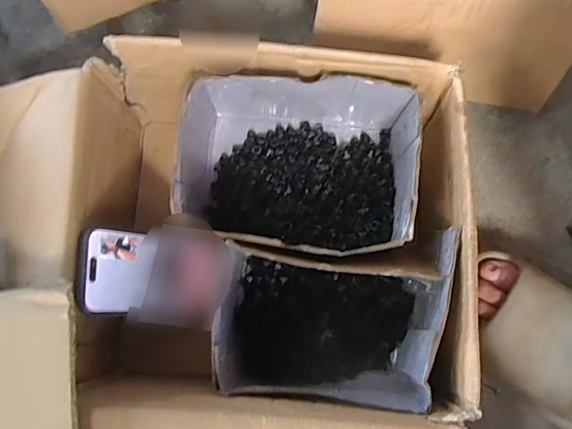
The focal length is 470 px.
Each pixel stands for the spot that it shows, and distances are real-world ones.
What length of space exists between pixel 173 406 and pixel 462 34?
16.43 inches

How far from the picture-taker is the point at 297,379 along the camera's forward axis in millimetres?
448

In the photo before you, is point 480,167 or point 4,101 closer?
point 4,101

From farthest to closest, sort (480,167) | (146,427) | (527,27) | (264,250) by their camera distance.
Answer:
(480,167) > (527,27) > (264,250) > (146,427)

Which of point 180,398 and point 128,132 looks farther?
point 128,132

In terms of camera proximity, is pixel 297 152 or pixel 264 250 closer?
pixel 264 250

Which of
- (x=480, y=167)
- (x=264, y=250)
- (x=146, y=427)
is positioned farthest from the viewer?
(x=480, y=167)

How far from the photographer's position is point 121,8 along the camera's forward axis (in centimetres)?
54.7

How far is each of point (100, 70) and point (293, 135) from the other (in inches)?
7.75

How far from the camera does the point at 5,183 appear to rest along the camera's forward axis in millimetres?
425

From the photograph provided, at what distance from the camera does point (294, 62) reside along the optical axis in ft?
1.38

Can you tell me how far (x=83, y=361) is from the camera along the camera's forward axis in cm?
39.4

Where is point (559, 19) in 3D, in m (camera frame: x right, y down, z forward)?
(0.251, -0.179, 0.435)

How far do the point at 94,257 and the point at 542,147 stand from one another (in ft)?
1.58

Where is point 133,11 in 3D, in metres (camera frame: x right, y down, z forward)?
(-0.180, -0.240, 0.561)

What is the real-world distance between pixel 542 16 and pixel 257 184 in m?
0.31

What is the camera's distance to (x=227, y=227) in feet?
1.52

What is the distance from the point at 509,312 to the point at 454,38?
0.875 feet

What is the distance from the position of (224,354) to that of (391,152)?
0.27 m

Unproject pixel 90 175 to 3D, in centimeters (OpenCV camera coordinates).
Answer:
(-17.2, -3.5, 41.9)

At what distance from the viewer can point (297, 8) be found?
1.853 feet

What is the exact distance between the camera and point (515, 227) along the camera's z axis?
1.692 feet

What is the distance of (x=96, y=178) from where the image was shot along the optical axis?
432mm
